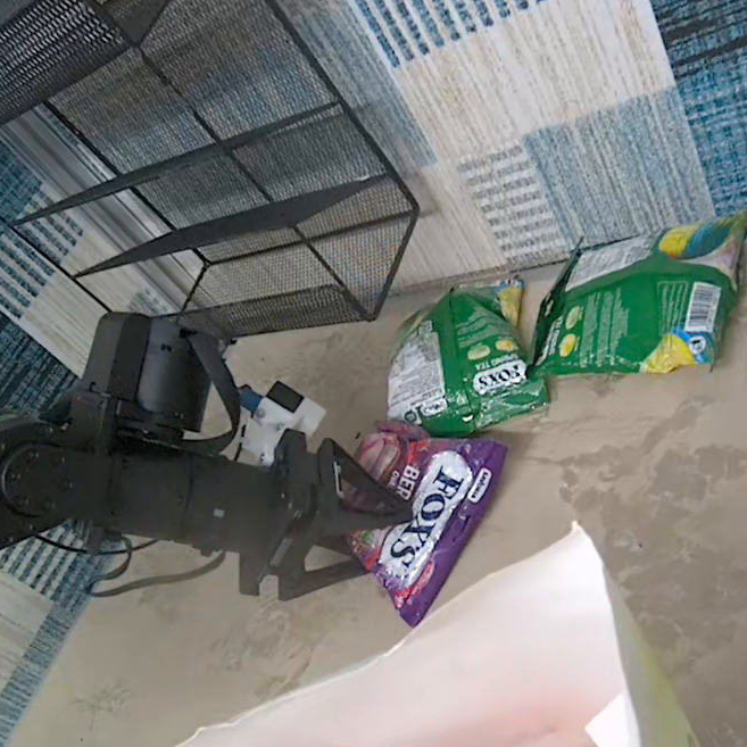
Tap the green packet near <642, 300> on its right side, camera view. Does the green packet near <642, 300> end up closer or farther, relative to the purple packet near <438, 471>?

Closer.

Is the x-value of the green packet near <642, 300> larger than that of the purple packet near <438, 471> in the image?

Yes.

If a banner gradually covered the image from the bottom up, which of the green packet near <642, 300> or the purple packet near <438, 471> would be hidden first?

The purple packet.

